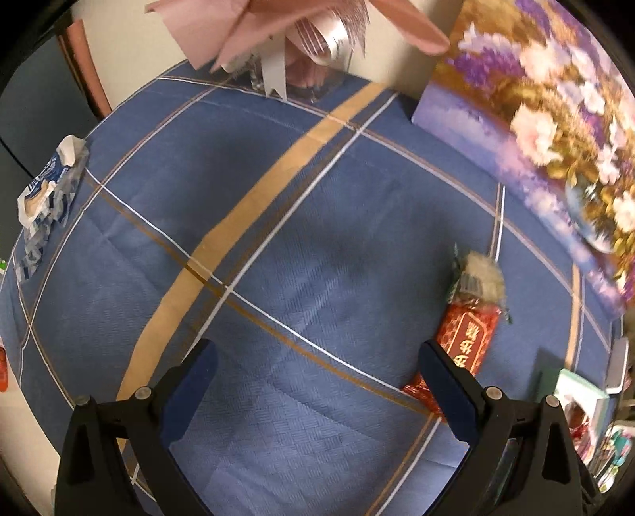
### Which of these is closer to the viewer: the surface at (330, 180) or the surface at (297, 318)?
The surface at (297, 318).

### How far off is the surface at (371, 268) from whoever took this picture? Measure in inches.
Around 7.7 in.

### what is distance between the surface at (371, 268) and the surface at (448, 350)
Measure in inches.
Around 3.7 in.

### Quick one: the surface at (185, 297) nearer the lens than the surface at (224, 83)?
Yes.

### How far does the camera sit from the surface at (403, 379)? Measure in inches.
Around 6.6 in.

